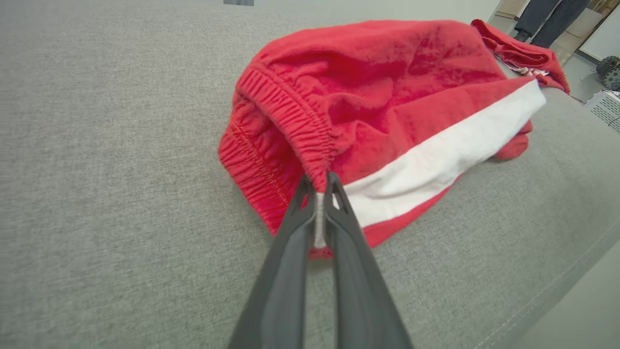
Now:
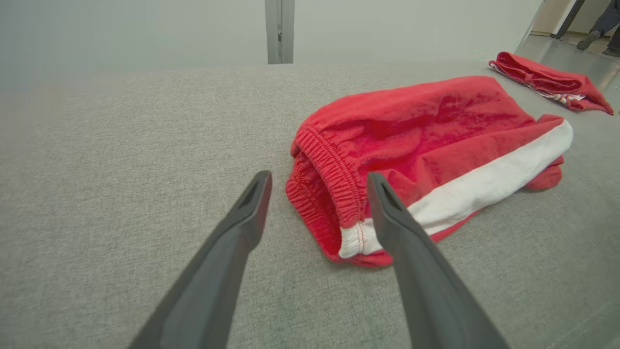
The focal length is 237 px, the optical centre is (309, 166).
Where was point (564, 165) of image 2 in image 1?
[531, 134]
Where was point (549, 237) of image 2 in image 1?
[511, 210]
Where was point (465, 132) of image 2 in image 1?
[440, 89]
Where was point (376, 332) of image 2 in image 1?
[323, 324]
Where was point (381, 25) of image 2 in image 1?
out of view
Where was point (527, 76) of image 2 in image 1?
[497, 47]
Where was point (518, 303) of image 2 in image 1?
[479, 281]
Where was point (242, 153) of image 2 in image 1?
[166, 102]
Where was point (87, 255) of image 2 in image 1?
out of view
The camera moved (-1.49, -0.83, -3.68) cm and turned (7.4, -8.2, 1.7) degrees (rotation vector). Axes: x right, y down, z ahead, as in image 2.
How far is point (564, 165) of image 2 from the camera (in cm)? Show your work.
In image 1: (531, 134)
Lens distortion: too large to triangulate
Estimated depth ~ 25.5 cm
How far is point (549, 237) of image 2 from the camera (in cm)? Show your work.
In image 1: (511, 210)
Lens distortion: too large to triangulate
Estimated depth ~ 19.2 cm
